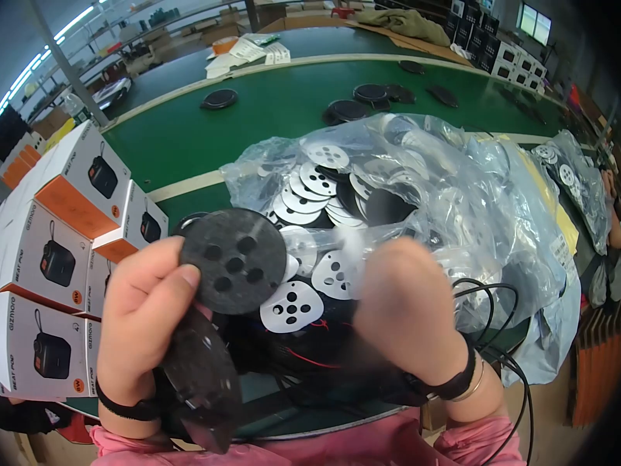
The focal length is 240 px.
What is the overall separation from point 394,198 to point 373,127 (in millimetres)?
151

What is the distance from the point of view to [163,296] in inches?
3.71

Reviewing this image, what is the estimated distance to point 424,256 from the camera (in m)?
0.146

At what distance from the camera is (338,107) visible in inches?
18.95

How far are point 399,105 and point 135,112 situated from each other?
2.633ft

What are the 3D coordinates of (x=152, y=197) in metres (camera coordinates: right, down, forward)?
(-0.294, -0.069, 0.376)

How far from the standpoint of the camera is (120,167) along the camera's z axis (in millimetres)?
235

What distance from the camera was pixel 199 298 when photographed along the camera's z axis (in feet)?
0.407

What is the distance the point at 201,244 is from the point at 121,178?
23.4cm

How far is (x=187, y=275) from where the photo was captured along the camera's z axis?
0.364 feet

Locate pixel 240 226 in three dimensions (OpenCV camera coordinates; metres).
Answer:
(-0.037, -0.003, 0.123)

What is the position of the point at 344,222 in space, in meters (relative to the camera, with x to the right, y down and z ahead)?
(0.042, -0.013, 0.292)

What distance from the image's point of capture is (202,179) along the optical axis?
0.374 m

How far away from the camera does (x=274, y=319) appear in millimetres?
217

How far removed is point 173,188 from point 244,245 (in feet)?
1.133

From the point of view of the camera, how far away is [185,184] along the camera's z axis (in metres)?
0.382

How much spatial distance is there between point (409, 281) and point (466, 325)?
202 mm
